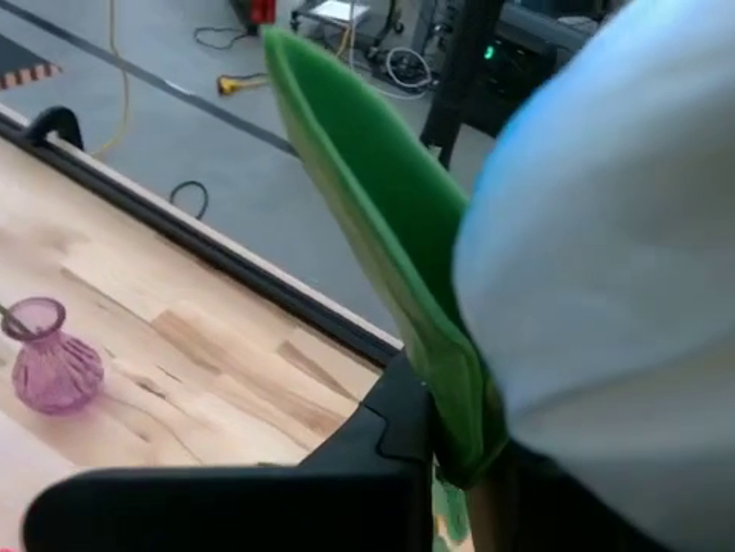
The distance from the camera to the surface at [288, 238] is 191.1 cm.
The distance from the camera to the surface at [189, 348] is 48.8 cm.
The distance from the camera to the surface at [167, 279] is 53.9 cm.
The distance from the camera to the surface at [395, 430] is 6.7 cm.
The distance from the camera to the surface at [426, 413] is 7.3 cm.
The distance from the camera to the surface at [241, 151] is 222.0 cm.
